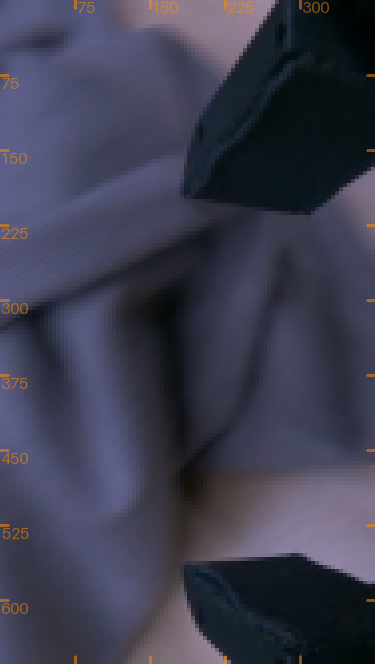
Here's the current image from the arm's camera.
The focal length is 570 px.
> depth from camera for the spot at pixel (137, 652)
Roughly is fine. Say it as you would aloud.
One hundred fifty-eight millimetres.
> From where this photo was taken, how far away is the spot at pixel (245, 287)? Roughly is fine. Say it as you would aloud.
One hundred forty-five millimetres.
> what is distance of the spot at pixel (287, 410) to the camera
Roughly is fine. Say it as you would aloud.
One hundred forty-five millimetres.
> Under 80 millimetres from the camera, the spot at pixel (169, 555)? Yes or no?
No.
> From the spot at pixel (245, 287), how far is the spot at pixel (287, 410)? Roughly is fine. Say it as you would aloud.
Thirty-three millimetres.
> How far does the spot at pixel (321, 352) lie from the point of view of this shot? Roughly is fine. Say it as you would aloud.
One hundred forty-three millimetres.
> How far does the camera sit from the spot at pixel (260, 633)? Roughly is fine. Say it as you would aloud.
Seventy-one millimetres.
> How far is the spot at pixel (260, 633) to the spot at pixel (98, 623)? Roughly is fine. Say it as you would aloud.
Ninety-eight millimetres.
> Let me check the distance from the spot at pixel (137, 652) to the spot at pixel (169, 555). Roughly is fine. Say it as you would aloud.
Thirty-four millimetres.
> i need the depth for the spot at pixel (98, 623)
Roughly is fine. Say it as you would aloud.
One hundred fifty-three millimetres.
